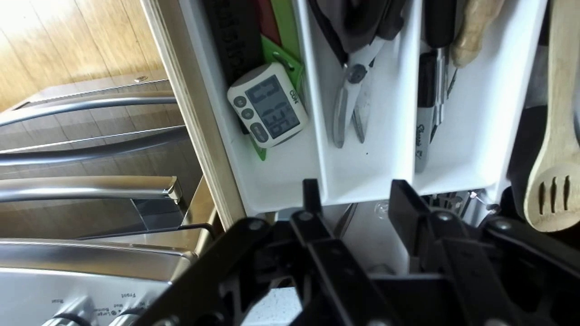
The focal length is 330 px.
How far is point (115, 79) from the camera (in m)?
1.11
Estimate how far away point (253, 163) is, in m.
0.39
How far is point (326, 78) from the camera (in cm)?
33.3
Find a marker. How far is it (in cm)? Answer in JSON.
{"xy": [424, 126], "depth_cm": 35.2}
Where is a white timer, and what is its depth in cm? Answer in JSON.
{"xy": [271, 104], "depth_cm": 33.8}
